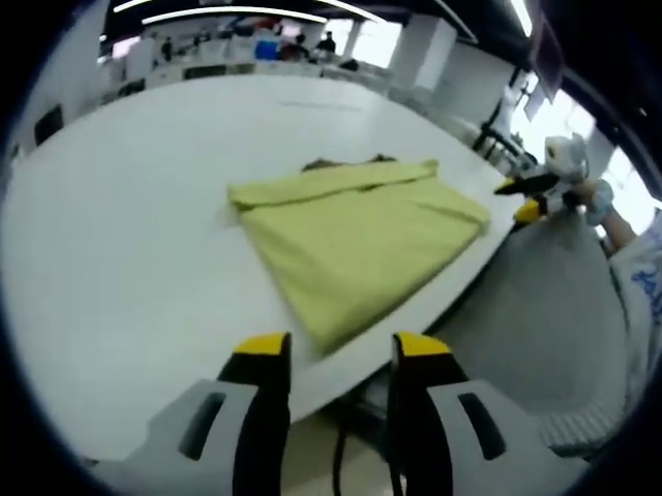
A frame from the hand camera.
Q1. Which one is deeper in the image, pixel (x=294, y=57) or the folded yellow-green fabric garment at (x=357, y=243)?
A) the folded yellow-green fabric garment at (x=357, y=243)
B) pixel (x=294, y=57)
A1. B

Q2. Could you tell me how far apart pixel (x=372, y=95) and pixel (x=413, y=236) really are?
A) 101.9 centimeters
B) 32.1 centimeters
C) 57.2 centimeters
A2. A

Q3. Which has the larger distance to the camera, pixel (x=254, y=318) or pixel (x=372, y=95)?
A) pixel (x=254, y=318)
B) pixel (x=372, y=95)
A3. B

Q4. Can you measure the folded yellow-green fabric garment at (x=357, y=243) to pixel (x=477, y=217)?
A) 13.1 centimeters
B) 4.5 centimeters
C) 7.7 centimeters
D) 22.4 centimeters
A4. D

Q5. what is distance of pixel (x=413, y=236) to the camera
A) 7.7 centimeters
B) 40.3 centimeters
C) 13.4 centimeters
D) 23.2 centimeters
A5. D

